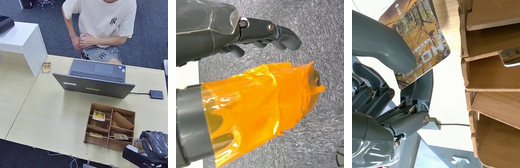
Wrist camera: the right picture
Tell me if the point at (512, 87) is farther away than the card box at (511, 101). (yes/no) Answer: no
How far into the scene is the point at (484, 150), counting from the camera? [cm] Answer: 17.1 cm
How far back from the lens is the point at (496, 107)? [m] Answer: 0.155 m
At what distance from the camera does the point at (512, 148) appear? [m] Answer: 0.168 m
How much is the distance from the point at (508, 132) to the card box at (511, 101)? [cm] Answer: 4.5 cm
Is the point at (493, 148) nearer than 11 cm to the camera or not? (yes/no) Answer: no
